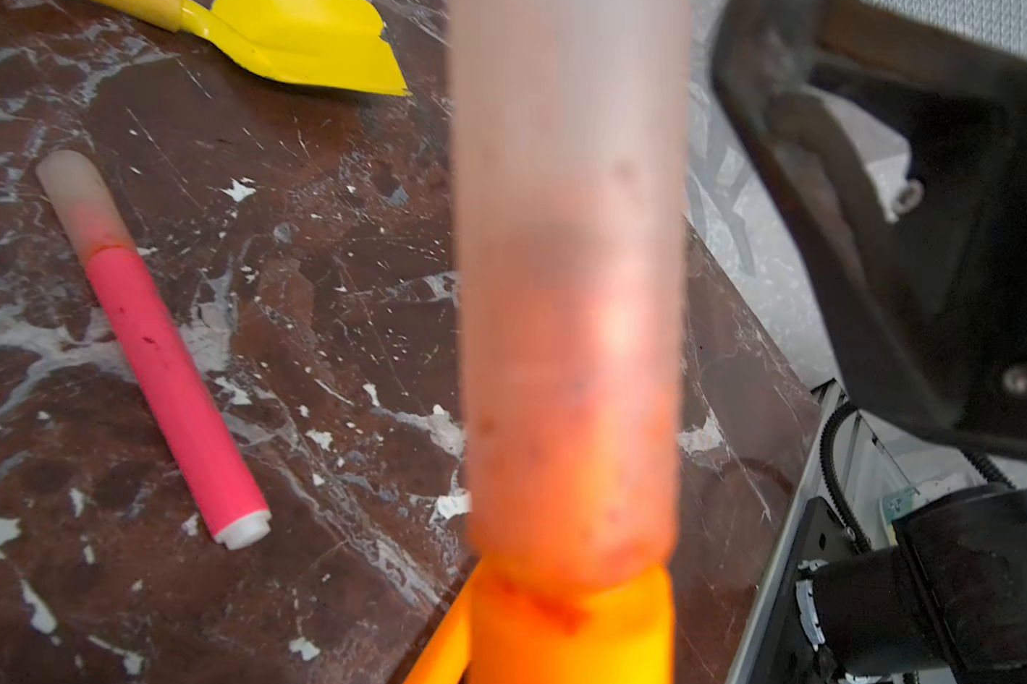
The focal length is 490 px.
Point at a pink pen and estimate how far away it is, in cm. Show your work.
Position in the image: (220, 479)
Edges: (61, 151), (250, 544)
Size in pixels = √((250 - 61)² + (544 - 151)²) = 436 px
Real size ≈ 13.8 cm
Depth = focal length × real size / size in pixels = 490 × 13.8 / 436 = 15.5 cm
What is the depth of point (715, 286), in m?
0.476
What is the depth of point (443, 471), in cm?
20.9
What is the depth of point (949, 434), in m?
0.094
